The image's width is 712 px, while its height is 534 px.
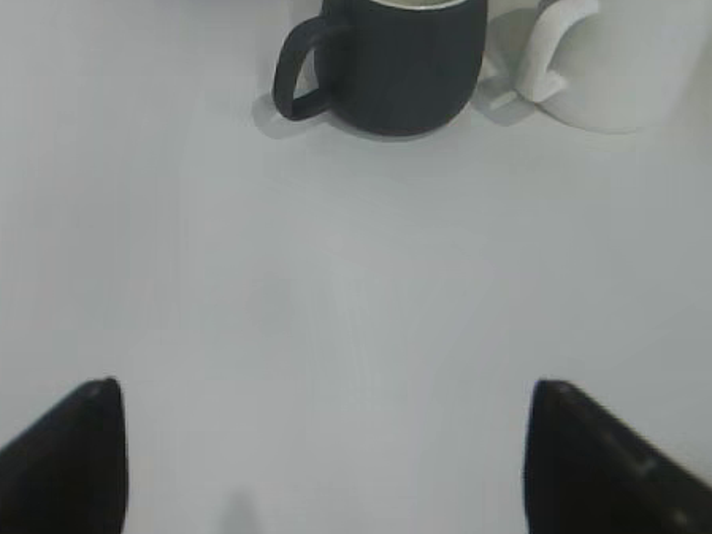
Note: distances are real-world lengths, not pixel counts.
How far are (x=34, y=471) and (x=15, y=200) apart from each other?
1.049 feet

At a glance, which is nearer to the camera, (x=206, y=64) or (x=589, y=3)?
(x=589, y=3)

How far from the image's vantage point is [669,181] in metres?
0.417

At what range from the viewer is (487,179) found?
1.339 ft

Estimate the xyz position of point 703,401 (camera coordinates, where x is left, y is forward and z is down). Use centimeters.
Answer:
(-14.3, 33.8, 5.5)

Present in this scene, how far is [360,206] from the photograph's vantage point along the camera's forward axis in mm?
390

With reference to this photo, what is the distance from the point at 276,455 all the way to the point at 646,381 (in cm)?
15.8

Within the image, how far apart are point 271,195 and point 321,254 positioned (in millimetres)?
45

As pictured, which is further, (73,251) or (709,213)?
(709,213)

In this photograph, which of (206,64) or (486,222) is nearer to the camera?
(486,222)

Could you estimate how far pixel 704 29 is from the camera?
0.402 metres

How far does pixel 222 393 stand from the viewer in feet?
1.050

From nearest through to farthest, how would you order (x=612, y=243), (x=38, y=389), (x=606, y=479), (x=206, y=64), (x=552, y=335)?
1. (x=606, y=479)
2. (x=38, y=389)
3. (x=552, y=335)
4. (x=612, y=243)
5. (x=206, y=64)

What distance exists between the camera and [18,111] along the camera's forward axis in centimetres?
41.3

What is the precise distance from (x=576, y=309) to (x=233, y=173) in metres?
0.179

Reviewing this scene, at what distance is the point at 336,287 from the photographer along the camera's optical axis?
0.357m

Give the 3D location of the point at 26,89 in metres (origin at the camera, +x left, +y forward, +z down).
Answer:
(0.185, 0.425, -0.100)

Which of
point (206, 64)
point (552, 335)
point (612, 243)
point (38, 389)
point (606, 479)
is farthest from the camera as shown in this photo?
point (206, 64)

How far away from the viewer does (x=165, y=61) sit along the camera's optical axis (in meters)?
0.449

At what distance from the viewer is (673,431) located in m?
0.328

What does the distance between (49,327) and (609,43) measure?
29.9cm

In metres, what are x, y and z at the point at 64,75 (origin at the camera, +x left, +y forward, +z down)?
(0.167, 0.435, -0.110)

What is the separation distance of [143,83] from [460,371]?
0.244 metres
